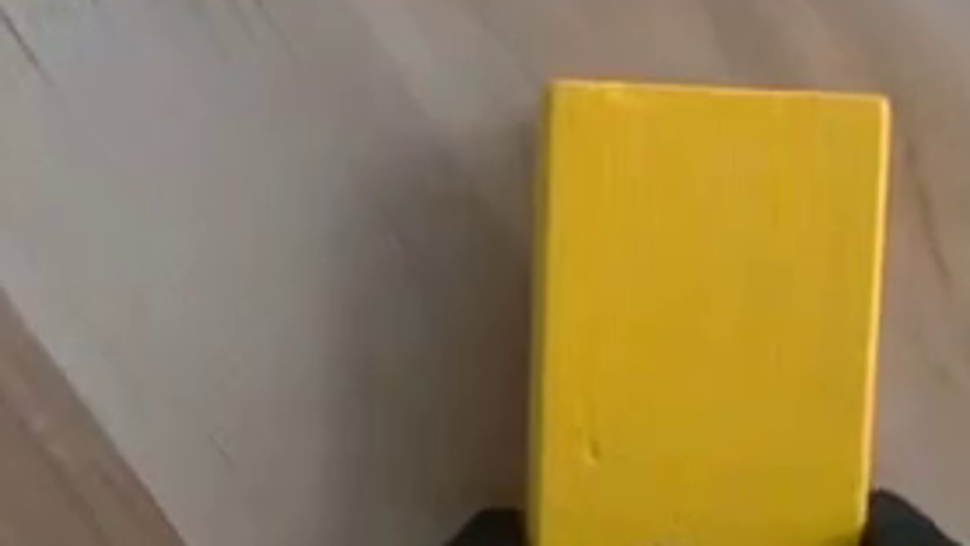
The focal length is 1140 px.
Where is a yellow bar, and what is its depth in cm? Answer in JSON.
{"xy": [705, 393], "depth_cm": 9.2}
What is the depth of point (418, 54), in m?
0.10
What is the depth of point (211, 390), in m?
0.11
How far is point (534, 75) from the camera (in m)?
0.10
